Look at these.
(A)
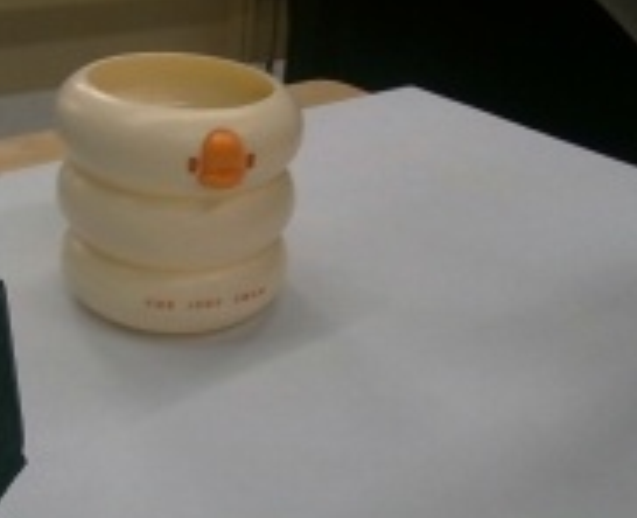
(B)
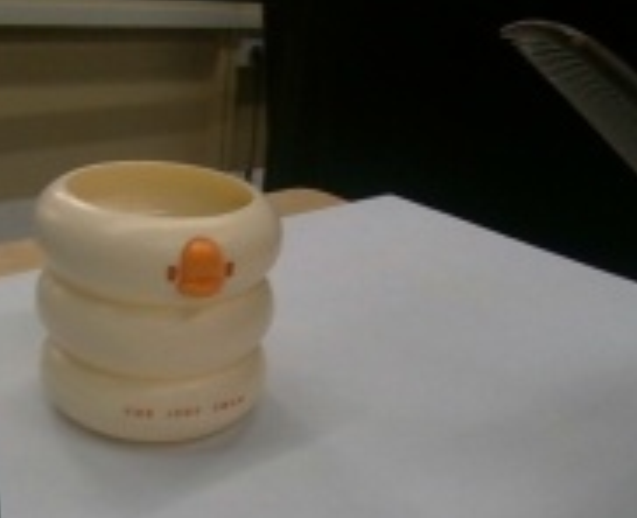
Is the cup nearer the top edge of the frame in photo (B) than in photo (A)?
no

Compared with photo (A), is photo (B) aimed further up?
yes

